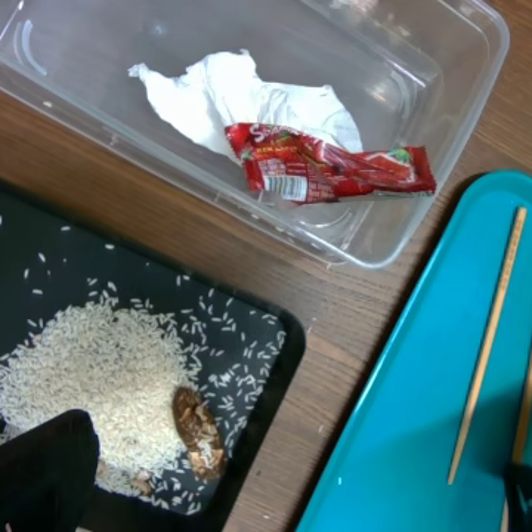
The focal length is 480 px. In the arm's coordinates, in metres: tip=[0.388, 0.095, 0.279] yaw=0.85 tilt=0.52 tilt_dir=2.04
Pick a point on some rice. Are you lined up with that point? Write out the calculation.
Rice: pixel (101, 367)
Where the gripper would land: (251, 317)
Error right in the picture ≈ -0.107 m
Error up in the picture ≈ -0.036 m
Picture right, in the arm's axes = (cos(yaw), sin(yaw)) = (cos(0.85), sin(0.85)) = (0.660, 0.751)
Picture up, in the arm's axes = (-sin(yaw), cos(yaw)) = (-0.751, 0.660)
Move = error right × picture right + error up × picture up = -0.107 × (0.660, 0.751) + (-0.036) × (-0.751, 0.660) = (-0.044, -0.104) m
Target = tip + move = (0.388, 0.095) + (-0.044, -0.104) = (0.344, -0.009) m
Distance to move = √((-0.044)² + (-0.104)²) = 0.113 m
Lined up (within 0.02 m)? 0.113 ≥ 0.02, so no
